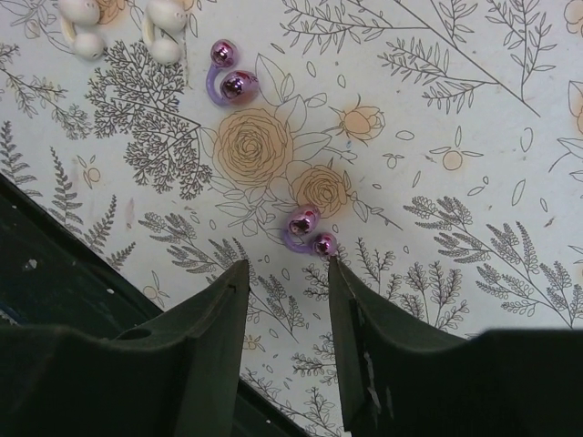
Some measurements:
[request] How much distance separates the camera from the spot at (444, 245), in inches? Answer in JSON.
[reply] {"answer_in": 7.1}
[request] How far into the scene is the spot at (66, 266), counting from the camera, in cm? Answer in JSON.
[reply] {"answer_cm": 21.4}
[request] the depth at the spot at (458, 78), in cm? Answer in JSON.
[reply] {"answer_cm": 16.2}
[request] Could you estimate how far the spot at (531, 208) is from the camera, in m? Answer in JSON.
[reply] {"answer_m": 0.171}
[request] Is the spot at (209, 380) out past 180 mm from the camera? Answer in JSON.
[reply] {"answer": false}
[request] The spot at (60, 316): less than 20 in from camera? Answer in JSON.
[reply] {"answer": true}
